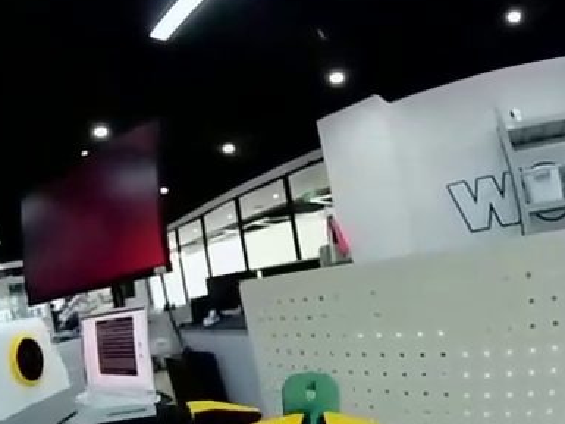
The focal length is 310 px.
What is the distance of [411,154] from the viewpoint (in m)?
2.644

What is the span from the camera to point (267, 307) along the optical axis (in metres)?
0.458

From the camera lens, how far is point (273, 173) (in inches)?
175.82

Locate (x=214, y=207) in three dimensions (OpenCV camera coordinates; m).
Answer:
(-1.185, -0.100, 5.396)

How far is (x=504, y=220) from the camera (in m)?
2.073

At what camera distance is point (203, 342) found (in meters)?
2.479

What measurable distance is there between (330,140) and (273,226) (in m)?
1.821

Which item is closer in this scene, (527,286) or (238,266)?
(527,286)

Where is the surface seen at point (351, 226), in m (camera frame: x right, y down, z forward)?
(0.628, 0.128, 2.794)

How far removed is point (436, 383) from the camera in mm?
277

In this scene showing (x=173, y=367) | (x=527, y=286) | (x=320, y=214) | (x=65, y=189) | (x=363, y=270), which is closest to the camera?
(x=527, y=286)

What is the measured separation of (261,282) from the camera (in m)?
0.467

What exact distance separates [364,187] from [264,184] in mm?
2124

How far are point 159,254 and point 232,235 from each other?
4492 mm

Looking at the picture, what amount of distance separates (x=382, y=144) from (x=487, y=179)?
97.7cm

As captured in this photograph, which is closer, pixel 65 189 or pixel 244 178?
pixel 65 189

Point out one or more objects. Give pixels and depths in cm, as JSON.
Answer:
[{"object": "green hook assembly", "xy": [310, 396], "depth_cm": 11.3}]

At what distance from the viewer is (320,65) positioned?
297.2 cm
